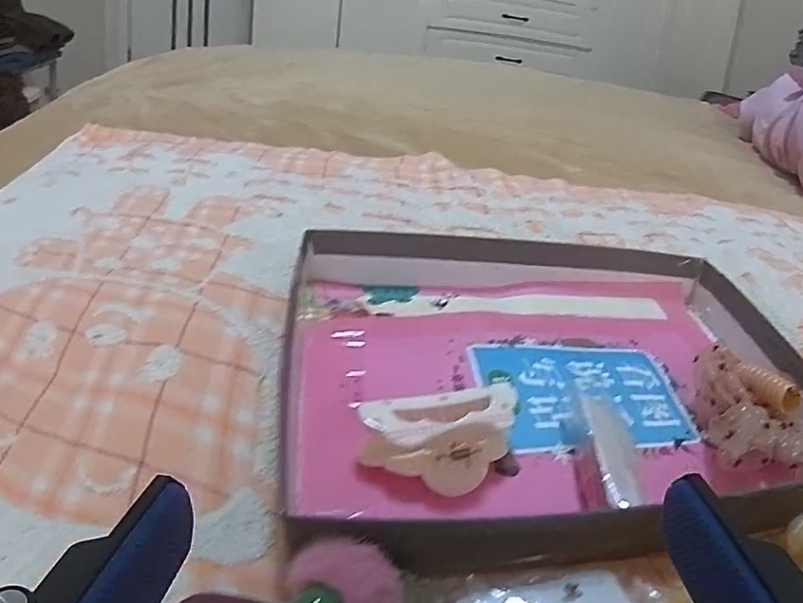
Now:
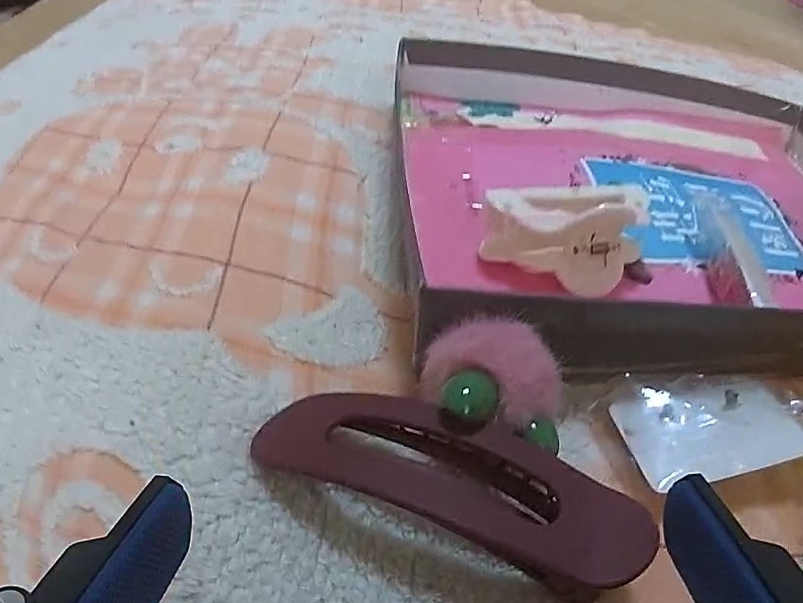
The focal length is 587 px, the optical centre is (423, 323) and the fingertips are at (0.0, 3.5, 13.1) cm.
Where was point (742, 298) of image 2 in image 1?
[598, 491]
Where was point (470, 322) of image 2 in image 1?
[322, 543]
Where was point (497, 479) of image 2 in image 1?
out of view
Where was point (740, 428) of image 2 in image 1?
out of view
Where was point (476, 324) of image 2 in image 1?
[326, 546]
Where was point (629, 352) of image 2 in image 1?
[480, 552]
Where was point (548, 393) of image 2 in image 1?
out of view
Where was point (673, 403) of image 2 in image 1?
[510, 600]
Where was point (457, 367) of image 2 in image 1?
[305, 585]
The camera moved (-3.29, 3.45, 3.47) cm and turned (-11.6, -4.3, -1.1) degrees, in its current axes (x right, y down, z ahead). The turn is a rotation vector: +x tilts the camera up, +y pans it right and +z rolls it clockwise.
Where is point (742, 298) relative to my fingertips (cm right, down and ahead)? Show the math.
In image 1: (598, 491)
Lens distortion: too large to triangulate
Estimated depth ~ 21.0 cm
Right of the camera ~ 12.8 cm
Down from the camera ~ -1.0 cm
Offset = (right, down, depth) - fingertips = (12.8, -1.0, 21.0) - (0.0, 3.5, 13.1) = (12.8, -4.5, 7.9) cm
Between the fingers? no
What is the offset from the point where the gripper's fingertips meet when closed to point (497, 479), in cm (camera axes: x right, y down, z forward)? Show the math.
In image 1: out of view, so can't triangulate
Estimated depth ~ 14.0 cm
Right of the camera = (x - centre x) * depth / focal length = (497 - 423) * 14.0 / 587 = 1.8 cm
Down from the camera = (y - centre y) * depth / focal length = (479 - 323) * 14.0 / 587 = 3.7 cm
Offset = (right, down, depth) - fingertips = (1.8, 3.7, 14.0) - (0.0, 3.5, 13.1) = (1.8, 0.2, 0.9) cm
Between the fingers? maybe
